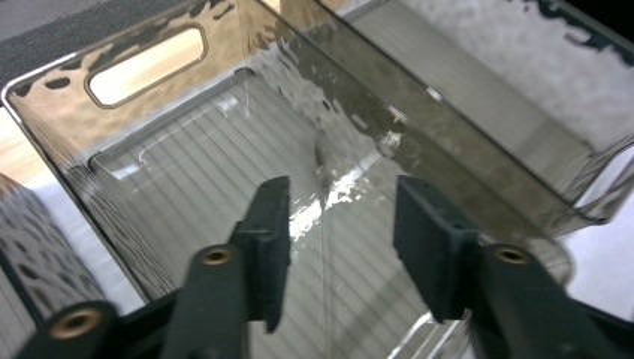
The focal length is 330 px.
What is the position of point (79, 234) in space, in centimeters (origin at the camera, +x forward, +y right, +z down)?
(21.1, -15.6, 3.6)

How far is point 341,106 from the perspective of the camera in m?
0.223

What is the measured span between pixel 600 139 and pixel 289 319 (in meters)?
0.292

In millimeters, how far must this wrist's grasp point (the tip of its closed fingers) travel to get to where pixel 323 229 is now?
117

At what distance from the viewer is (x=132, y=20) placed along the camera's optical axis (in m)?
1.233

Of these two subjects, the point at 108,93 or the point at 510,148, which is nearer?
the point at 108,93

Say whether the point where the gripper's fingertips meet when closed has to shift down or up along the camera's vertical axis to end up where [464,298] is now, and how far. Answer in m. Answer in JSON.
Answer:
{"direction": "down", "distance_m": 0.020}

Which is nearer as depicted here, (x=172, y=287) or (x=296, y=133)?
(x=172, y=287)

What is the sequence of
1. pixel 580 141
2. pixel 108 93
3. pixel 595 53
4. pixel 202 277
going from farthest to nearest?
pixel 580 141 → pixel 595 53 → pixel 108 93 → pixel 202 277

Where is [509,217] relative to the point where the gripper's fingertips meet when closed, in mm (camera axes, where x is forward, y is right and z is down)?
(51, 89, 12)

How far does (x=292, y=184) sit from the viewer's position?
0.242m

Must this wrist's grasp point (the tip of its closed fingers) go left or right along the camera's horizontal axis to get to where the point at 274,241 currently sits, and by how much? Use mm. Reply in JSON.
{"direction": "left", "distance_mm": 19}

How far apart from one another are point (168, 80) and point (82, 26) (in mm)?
1315

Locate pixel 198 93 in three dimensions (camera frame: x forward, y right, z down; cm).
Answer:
(26.9, -9.9, -7.2)

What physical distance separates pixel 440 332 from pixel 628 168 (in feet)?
0.493

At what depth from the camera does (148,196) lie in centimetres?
22.8

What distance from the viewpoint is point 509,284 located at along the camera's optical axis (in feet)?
0.191

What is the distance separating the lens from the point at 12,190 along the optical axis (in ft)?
0.626

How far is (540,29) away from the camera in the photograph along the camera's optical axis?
0.261 meters

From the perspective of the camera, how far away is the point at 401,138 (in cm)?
19.5

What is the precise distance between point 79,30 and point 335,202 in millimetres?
1413

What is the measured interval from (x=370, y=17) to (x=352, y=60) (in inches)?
5.39

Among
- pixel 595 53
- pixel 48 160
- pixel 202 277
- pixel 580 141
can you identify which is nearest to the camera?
pixel 202 277

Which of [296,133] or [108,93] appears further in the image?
[296,133]

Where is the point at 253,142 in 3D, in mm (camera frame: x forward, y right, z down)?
(255, -50, -29)

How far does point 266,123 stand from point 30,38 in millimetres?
1399

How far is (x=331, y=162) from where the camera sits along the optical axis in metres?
0.253
